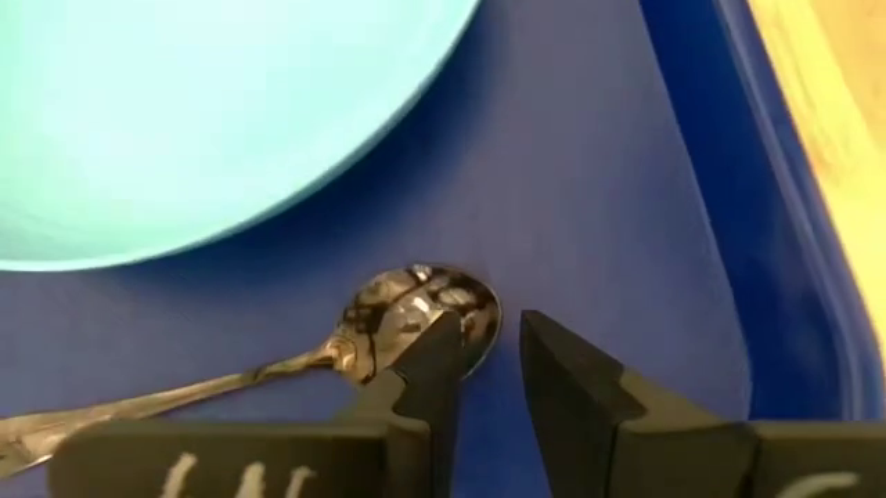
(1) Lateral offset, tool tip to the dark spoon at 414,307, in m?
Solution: 0.020 to the left
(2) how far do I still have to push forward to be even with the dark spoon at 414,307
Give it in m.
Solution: 0.023
